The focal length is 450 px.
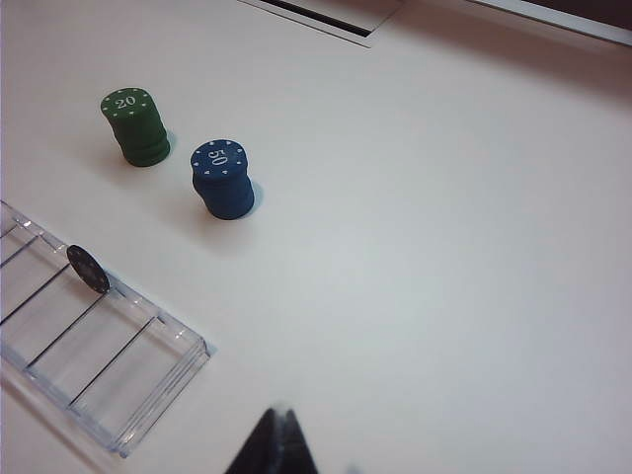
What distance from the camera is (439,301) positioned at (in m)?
0.308

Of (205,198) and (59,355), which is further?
(205,198)

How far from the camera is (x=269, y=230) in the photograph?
0.346m

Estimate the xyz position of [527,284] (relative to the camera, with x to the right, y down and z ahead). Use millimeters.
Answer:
(144, 34, 315)

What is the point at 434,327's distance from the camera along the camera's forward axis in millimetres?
297

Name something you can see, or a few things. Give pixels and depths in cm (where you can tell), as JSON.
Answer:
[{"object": "black round chip", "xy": [88, 268], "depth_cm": 29.8}, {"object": "clear plastic tray", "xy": [119, 370]}]

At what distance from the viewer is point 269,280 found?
32.0 centimetres

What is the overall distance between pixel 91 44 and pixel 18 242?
27.1 centimetres

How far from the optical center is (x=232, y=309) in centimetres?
30.7

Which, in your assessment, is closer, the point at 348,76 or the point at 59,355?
the point at 59,355

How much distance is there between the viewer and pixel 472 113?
423 mm

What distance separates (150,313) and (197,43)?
1.082 ft

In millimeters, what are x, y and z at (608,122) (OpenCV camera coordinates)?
(263, -103, 412)

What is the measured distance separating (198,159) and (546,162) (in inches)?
11.25

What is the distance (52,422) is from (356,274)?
209 millimetres

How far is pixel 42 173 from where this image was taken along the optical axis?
386 mm

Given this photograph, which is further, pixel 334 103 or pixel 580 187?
pixel 334 103

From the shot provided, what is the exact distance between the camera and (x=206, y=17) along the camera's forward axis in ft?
1.748
